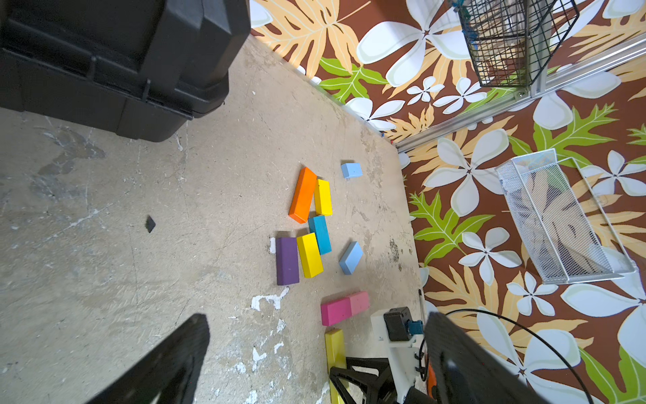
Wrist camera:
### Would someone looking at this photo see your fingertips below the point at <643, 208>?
yes

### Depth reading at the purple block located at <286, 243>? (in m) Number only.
0.32

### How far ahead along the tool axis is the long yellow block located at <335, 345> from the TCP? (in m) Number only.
0.15

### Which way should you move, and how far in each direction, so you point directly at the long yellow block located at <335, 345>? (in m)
right 0.02 / down 0.25

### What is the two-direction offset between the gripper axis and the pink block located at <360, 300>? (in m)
right 0.07 / down 0.26

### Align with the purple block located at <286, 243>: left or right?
left

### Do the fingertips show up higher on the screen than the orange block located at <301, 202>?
no

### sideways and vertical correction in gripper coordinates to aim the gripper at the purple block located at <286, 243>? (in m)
left 0.05 / down 0.11

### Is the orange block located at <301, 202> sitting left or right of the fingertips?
left

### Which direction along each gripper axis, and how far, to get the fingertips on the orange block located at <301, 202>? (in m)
left 0.03 / down 0.08 / forward 0.26

